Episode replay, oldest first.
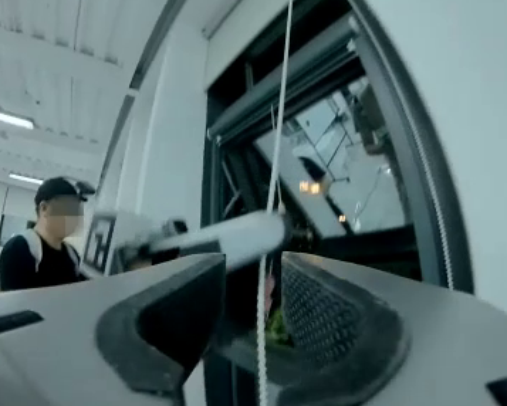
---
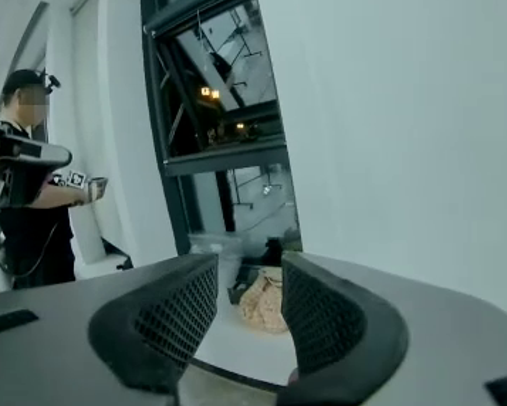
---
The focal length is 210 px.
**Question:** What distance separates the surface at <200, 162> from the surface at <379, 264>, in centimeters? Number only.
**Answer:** 84.4

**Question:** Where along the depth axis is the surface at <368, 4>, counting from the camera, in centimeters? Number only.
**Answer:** 35.8

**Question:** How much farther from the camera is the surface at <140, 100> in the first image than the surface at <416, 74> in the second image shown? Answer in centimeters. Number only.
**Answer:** 124.4

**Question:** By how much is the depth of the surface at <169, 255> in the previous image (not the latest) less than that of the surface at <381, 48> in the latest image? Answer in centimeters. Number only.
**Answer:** 22.5

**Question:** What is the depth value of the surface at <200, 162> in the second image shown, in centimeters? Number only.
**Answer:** 101.6

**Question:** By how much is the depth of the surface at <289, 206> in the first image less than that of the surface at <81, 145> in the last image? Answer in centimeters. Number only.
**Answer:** 17.6

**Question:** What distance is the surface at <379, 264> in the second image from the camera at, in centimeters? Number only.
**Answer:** 57.5

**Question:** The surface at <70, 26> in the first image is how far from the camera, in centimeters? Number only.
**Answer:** 99.7

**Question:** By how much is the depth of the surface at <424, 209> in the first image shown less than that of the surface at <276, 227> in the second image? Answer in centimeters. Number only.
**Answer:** 81.5

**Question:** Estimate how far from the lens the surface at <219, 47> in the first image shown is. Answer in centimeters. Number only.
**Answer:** 91.8

